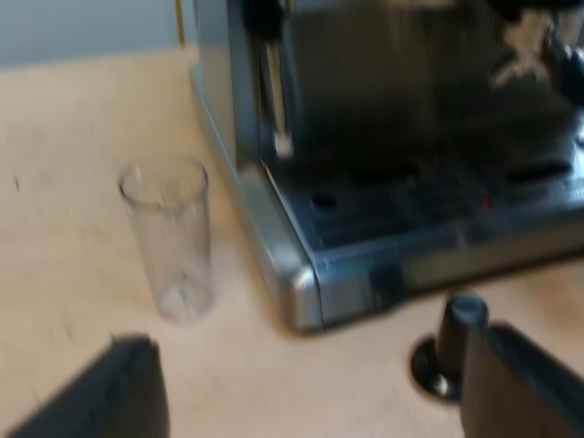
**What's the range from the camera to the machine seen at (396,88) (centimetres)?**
Around 48.9 cm.

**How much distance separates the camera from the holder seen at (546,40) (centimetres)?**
Around 42.1 cm.

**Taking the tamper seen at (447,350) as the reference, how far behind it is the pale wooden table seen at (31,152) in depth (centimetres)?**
Around 20.8 cm.

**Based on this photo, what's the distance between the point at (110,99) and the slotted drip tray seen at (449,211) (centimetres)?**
Around 37.7 cm.

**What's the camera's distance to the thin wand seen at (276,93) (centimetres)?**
Around 43.8 cm.

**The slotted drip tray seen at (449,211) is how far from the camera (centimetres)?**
Around 45.1 cm.

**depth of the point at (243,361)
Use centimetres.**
Around 42.1 cm.

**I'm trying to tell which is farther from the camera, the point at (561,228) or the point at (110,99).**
The point at (110,99).

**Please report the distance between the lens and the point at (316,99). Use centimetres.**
Around 47.1 cm.

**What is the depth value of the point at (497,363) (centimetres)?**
Around 10.0 cm.

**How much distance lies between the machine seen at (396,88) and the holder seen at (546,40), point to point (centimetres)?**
Around 11.0 cm.

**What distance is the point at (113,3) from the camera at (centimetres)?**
Around 107.0 cm.

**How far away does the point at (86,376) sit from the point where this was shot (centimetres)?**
Around 9.8 cm.

